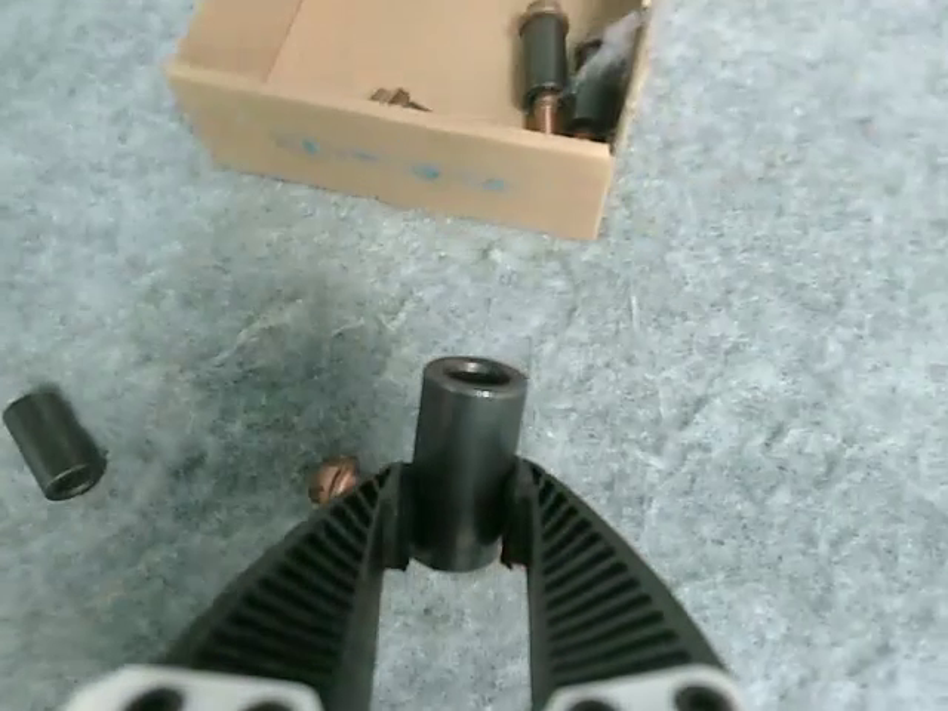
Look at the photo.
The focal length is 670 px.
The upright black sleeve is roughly 0.8 inches across.
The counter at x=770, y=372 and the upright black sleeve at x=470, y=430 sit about 5.7 inches from each other.
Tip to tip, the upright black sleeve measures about 1.6 inches.
